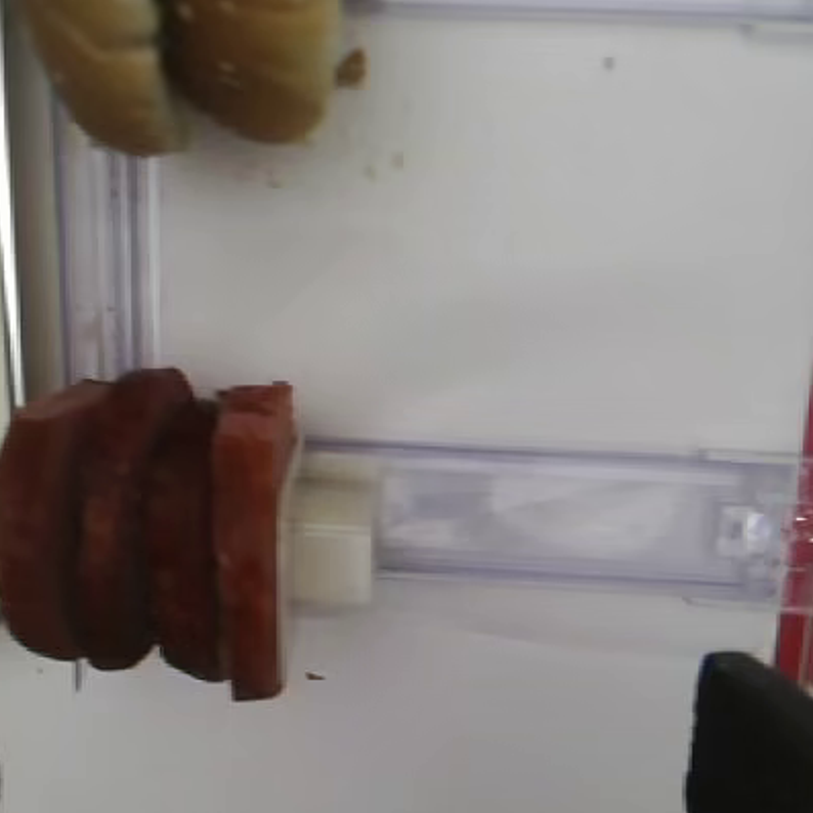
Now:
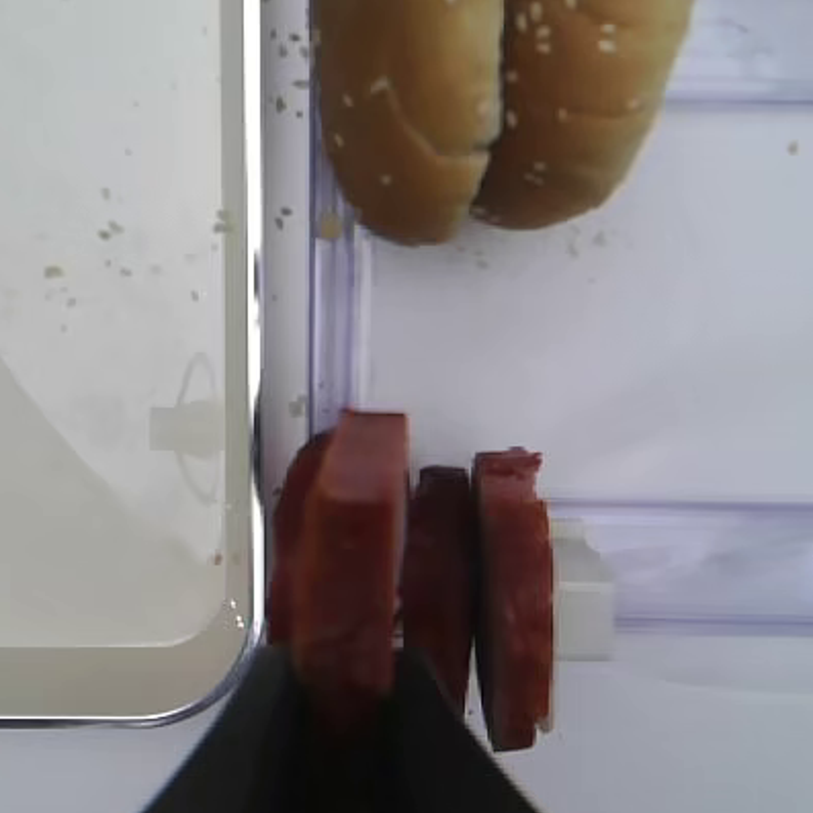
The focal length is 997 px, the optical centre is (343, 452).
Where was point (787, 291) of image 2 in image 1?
[603, 223]
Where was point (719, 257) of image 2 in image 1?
[530, 183]
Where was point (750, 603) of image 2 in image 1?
[560, 555]
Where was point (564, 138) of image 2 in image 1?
[240, 34]
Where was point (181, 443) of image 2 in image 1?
out of view
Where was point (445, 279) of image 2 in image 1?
[235, 199]
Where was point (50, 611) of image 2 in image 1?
out of view
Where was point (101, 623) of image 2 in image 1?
out of view
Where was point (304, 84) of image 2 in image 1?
out of view
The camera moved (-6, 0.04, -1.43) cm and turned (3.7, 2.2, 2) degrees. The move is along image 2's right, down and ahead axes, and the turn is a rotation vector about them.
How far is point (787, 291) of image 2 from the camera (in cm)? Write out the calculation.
In image 1: (603, 223)
Lens distortion: small
Without the rotation = (603, 223) rotated by (-3.7, -2.2, -2) degrees = (553, 284)
Parallax in x = 553 - 787 = -234 px
Pixels from centre = 553 - 343 = 210 px
Depth = (focal length * move right - pixels from centre * move ahead) / parallax = (997 * (-6) - 210 * (-1.43)) / (-234) = (-5982 - (-300.3)) / (-234) = -5681.7 / (-234) = 24.3 cm
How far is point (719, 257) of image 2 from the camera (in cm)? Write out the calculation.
In image 1: (530, 183)
Lens distortion: small
Without the rotation = (530, 183) rotated by (-3.7, -2.2, -2) degrees = (480, 247)
Parallax in x = 480 - 719 = -239 px
Pixels from centre = 480 - 343 = 137 px
Depth = (focal length * move right - pixels from centre * move ahead) / parallax = (997 * (-6) - 137 * (-1.43)) / (-239) = (-5982 - (-195.91)) / (-239) = -5786.09 / (-239) = 24.2 cm
